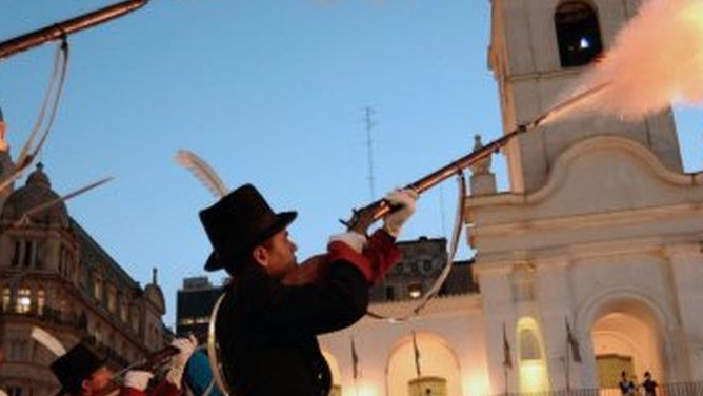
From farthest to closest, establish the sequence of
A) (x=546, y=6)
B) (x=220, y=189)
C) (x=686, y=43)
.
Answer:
1. (x=546, y=6)
2. (x=686, y=43)
3. (x=220, y=189)

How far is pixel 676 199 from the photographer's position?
1291 inches

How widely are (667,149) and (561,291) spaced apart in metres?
7.87

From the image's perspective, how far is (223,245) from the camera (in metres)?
4.15

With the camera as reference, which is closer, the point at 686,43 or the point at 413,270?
the point at 686,43

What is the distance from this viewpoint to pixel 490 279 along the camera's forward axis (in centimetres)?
3210

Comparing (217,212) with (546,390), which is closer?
(217,212)

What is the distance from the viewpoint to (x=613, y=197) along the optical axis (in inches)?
1311

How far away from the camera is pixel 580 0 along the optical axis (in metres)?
38.6

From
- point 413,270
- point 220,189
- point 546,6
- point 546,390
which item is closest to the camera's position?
point 220,189

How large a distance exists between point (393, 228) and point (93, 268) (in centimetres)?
6271

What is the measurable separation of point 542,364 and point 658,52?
2408 centimetres

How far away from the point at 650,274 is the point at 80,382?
2945cm

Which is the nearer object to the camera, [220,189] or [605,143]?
[220,189]

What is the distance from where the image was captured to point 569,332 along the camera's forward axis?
1206 inches

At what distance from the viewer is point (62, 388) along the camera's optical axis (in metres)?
6.50

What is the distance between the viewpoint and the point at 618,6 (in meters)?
37.5

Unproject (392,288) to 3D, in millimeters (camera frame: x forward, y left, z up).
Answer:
(57208, -2784, -6476)

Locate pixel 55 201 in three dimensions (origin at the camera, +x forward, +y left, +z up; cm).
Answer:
(470, 178, -2)

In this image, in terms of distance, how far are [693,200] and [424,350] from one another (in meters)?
12.1

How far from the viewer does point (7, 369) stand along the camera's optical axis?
4822 centimetres

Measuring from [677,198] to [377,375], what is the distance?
1373 cm

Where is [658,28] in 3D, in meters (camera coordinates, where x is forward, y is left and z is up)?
(8.86, -3.17, 1.73)
